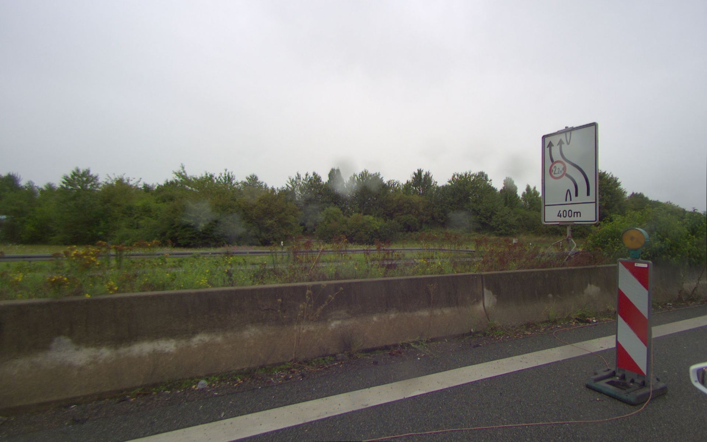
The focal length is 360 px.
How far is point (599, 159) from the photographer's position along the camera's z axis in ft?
24.6

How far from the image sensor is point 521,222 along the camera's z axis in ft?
200

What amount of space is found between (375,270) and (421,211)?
196 feet

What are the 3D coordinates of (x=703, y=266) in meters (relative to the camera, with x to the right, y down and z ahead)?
(8.45, 0.99, 8.83)

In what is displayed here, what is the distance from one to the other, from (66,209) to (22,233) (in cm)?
648

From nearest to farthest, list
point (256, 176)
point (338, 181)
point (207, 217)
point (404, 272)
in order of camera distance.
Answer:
point (404, 272), point (207, 217), point (338, 181), point (256, 176)

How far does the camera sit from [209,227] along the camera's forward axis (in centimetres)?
3263

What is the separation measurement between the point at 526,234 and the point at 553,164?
55.9m

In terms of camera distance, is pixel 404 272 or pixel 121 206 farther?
pixel 121 206

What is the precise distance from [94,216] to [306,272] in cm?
4066

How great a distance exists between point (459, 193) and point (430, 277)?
6050cm

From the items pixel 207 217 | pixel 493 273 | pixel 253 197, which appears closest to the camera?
pixel 493 273

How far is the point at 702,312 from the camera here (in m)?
6.42

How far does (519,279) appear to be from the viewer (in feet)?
18.9

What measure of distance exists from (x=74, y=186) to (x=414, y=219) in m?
45.4

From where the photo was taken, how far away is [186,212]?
102 ft

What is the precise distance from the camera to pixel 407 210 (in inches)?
2635

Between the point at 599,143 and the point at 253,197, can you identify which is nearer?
the point at 599,143

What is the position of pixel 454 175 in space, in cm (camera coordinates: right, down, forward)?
(1797, -851, 6595)

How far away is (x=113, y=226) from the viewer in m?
35.0

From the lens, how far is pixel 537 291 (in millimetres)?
5833

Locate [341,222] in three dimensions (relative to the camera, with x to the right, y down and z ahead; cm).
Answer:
(-164, -15, 4034)

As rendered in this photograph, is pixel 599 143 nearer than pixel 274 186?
Yes
